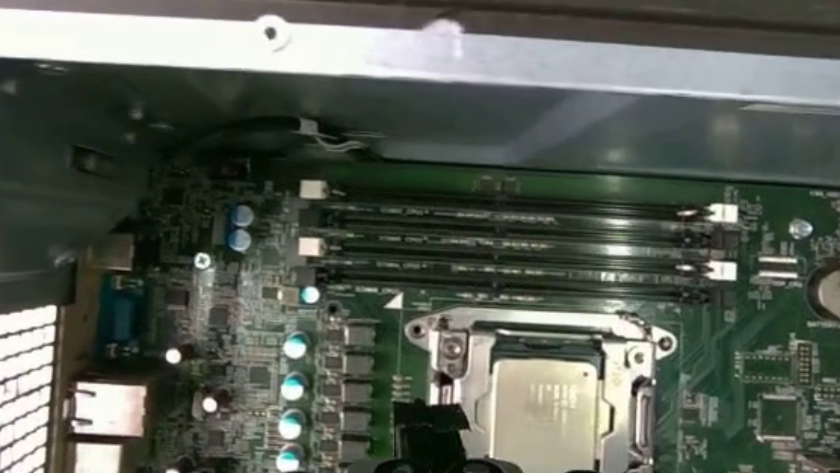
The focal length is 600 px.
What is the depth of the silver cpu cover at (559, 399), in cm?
22.2
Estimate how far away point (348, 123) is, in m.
0.185
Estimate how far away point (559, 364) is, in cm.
21.6
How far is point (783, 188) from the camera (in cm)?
23.0
